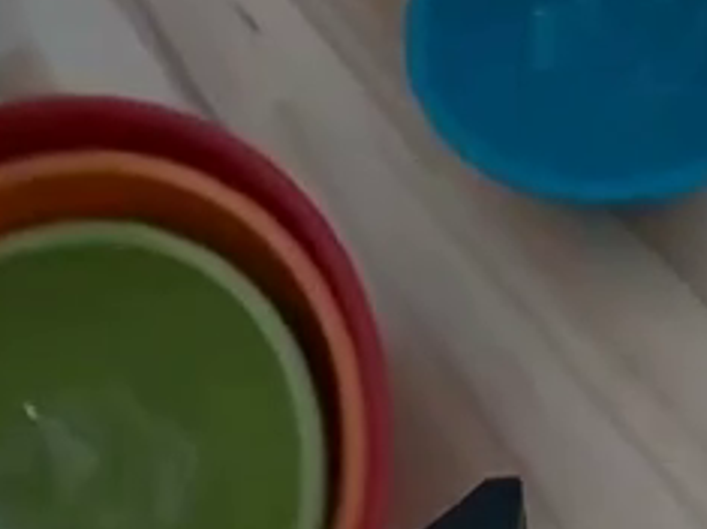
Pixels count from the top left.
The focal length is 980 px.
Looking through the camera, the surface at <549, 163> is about 356 millimetres away.
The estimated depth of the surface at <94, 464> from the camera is 365 millimetres.
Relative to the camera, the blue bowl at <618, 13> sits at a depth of 400 millimetres.
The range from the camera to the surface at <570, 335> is 373 millimetres.
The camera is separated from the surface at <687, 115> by 357 millimetres.
